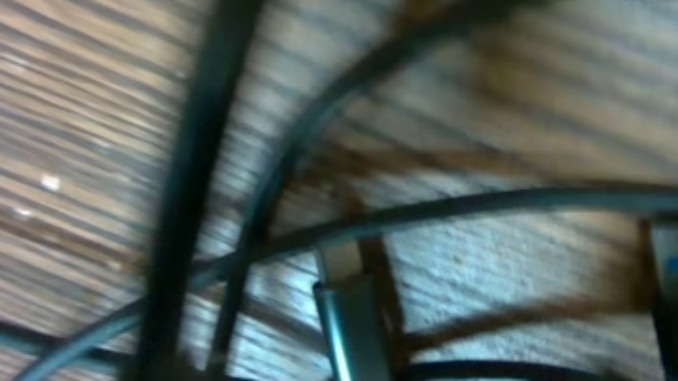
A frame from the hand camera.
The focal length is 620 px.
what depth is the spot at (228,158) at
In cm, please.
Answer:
Maybe 11.1 centimetres.
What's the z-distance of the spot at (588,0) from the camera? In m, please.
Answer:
It's about 0.085 metres away.
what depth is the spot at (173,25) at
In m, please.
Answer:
0.103 metres or so.
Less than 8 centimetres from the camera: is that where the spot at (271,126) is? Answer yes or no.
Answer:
no
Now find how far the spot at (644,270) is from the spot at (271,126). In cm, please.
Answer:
Looks like 6.8 centimetres.
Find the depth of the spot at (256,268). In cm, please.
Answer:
11.9 centimetres from the camera.
